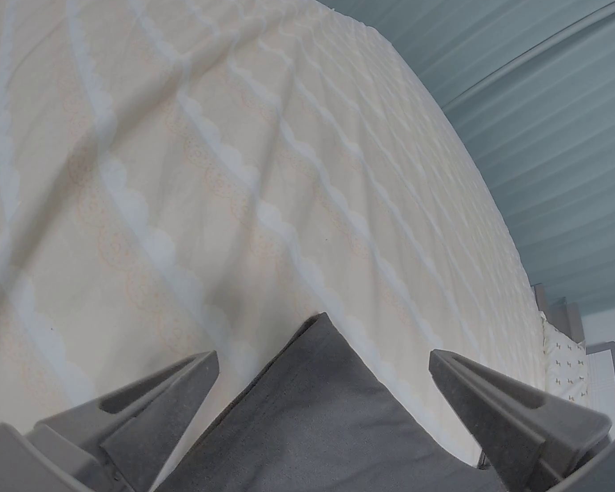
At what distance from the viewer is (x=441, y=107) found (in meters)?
0.964

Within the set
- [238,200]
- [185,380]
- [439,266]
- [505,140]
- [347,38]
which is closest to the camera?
[185,380]

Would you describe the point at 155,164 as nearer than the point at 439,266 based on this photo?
Yes

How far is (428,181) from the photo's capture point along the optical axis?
36.1 centimetres

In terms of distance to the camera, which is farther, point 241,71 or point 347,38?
point 347,38

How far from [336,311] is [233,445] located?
11.0cm

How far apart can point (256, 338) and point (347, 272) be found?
0.091m

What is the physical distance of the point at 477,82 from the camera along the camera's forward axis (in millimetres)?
783

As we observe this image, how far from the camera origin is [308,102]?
23.4 centimetres

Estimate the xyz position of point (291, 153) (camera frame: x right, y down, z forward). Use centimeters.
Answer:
(-1.5, -8.0, 19.3)

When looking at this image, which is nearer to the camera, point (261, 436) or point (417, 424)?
point (261, 436)

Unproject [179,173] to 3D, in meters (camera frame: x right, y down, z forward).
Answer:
(-0.081, -0.045, 0.132)

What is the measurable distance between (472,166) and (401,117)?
0.513m

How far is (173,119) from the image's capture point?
0.454 ft

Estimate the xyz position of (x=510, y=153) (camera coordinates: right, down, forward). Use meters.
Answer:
(1.026, -0.472, 0.863)

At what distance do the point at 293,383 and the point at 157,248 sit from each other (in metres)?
0.112

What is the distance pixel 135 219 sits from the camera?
111 millimetres

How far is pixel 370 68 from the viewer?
422 millimetres

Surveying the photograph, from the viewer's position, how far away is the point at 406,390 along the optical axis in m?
0.182

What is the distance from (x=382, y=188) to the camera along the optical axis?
0.261m

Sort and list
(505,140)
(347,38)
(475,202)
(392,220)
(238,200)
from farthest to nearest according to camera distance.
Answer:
(505,140) > (475,202) > (347,38) > (392,220) > (238,200)

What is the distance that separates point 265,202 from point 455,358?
0.475 feet

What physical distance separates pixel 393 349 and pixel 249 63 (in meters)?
0.318
